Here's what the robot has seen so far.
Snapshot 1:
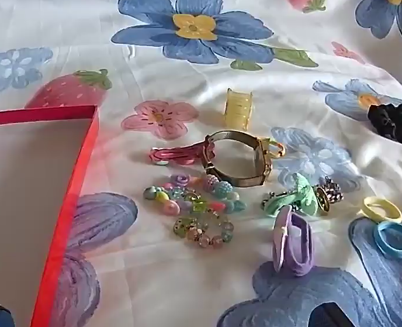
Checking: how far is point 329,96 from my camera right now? About 18.2 inches.
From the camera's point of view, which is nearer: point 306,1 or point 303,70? Point 303,70.
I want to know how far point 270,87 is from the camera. About 18.6 inches.
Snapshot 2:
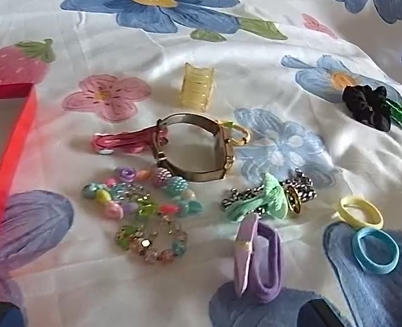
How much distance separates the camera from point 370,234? About 9.2 inches.
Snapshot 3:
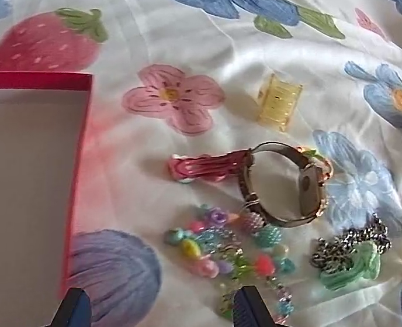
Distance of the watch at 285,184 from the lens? About 10.0 inches.
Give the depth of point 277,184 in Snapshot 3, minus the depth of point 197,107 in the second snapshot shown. -3.0 inches.
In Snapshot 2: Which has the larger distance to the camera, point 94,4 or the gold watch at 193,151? Point 94,4.
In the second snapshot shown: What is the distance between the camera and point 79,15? About 17.8 inches.
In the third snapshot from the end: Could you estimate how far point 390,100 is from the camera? About 19.4 inches.
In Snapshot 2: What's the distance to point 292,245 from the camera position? About 8.6 inches.
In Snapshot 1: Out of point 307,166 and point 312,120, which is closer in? Point 307,166.
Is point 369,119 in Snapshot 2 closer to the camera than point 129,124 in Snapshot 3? No.
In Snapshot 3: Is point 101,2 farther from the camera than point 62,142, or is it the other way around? Point 101,2.
